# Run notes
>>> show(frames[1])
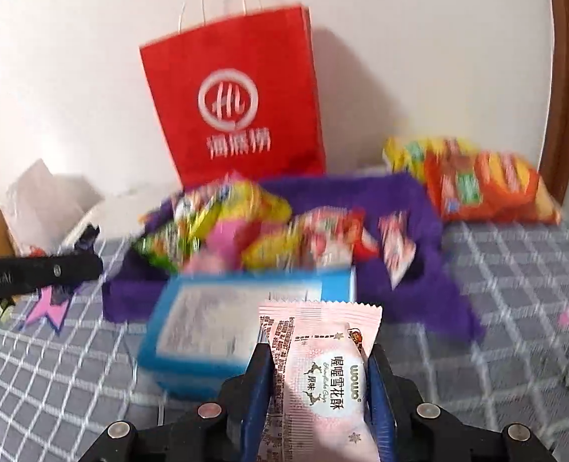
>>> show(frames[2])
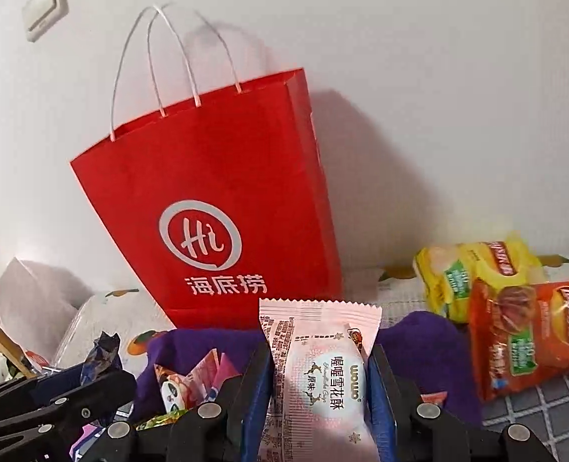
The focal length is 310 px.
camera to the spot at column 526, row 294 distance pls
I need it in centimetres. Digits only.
22.9
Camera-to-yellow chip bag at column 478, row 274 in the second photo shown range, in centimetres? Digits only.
28.8
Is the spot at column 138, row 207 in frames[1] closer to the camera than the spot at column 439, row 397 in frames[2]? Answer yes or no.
no
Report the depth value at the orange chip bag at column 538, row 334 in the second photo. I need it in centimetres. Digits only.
20.6
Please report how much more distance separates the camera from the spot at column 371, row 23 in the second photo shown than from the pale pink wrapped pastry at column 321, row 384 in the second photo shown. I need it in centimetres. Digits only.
16.6
